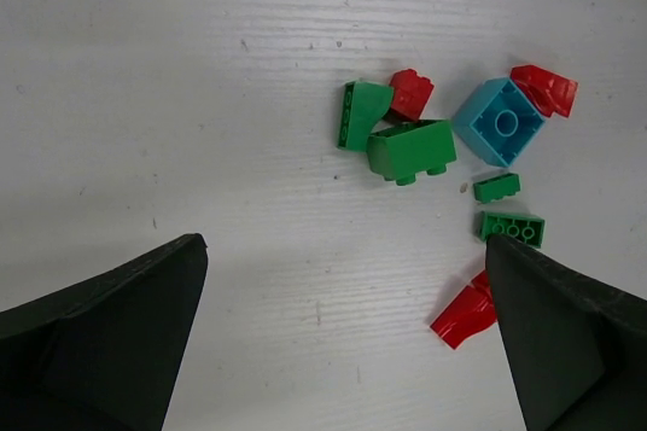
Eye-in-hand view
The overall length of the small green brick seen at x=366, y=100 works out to 0.032 metres.
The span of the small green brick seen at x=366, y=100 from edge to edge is 0.018 metres.
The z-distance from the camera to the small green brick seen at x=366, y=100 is 0.214 metres.
